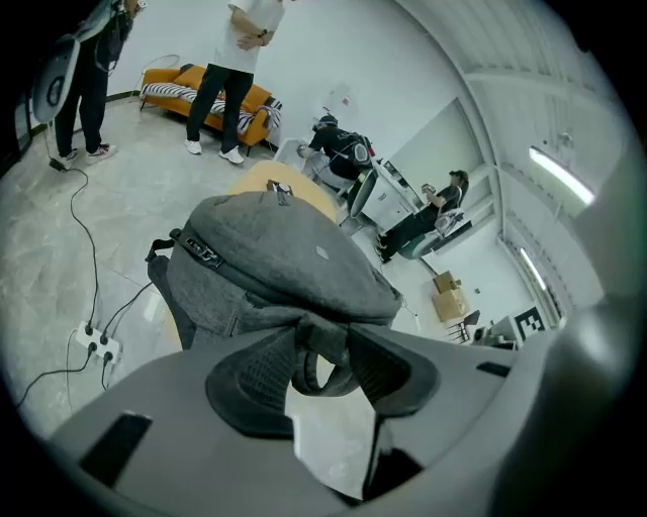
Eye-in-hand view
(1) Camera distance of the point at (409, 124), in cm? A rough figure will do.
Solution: 148
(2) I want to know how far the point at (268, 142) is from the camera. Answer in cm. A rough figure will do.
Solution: 171
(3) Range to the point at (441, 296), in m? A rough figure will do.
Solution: 2.61
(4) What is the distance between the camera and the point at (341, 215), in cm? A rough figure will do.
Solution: 195
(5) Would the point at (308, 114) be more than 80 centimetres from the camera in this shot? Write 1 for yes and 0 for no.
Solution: 1
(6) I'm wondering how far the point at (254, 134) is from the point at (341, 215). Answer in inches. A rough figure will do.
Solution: 53
